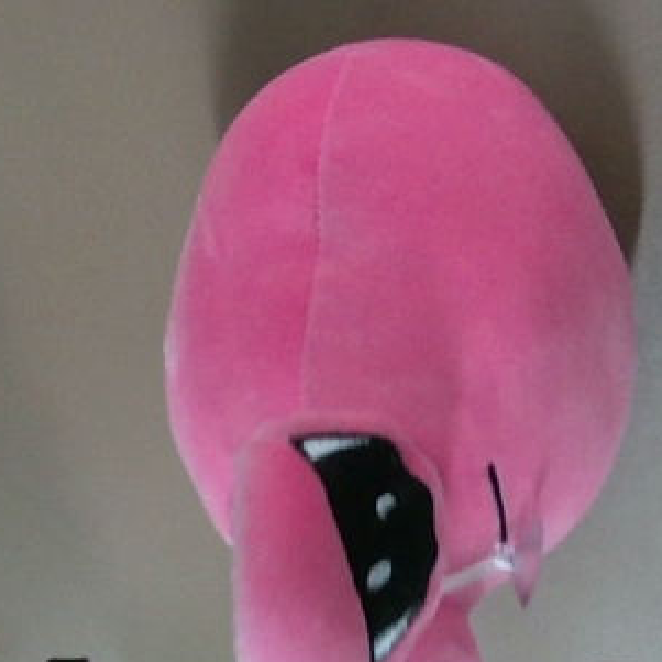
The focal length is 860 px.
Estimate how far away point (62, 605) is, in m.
0.588
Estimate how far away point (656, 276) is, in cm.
29.1
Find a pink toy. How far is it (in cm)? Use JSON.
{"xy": [403, 337], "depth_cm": 19.4}
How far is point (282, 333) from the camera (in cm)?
20.4
